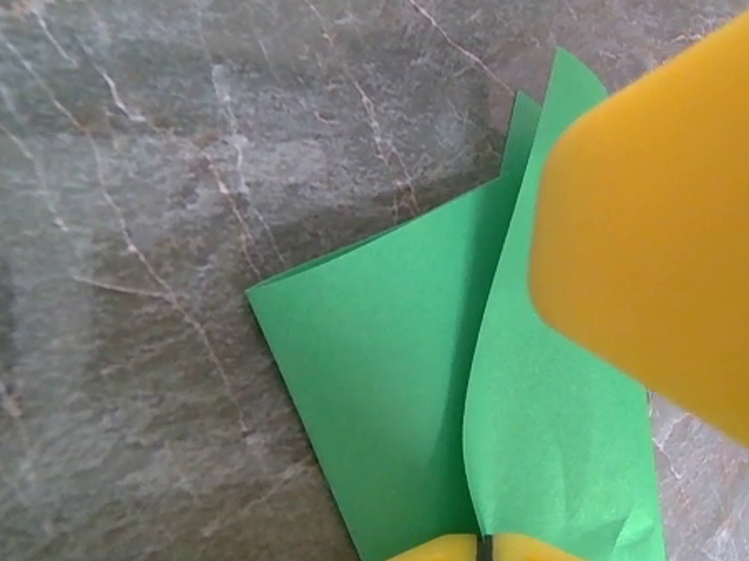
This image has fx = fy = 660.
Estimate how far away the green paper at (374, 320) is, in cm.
9.1
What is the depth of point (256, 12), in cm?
8.0
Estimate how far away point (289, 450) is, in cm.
8.2
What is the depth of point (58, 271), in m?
0.065
